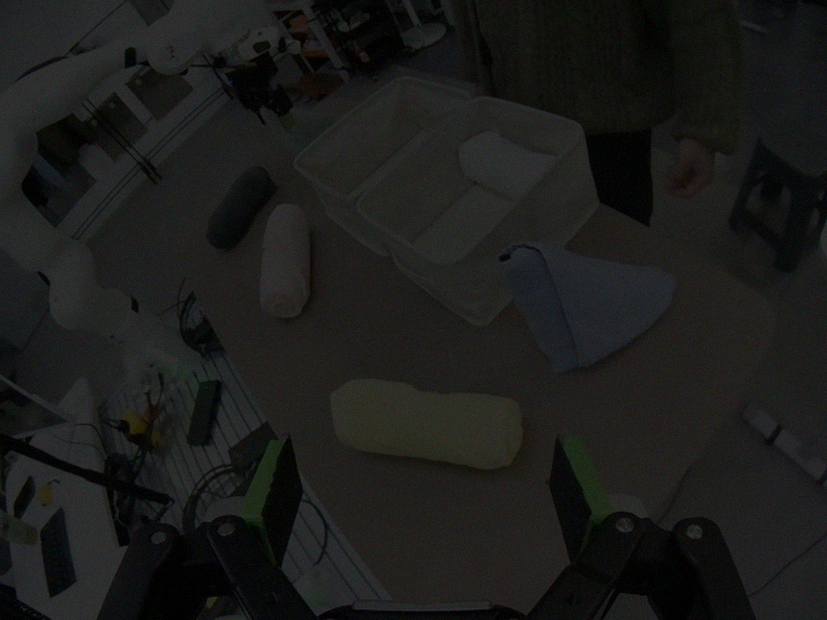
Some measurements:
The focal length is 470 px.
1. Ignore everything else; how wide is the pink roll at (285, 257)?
About 8.8cm
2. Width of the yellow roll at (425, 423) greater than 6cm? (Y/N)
Y
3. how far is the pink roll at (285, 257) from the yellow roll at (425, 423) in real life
About 40.7cm
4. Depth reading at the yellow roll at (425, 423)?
About 51.8cm
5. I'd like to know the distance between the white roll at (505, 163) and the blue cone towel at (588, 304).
About 29.7cm
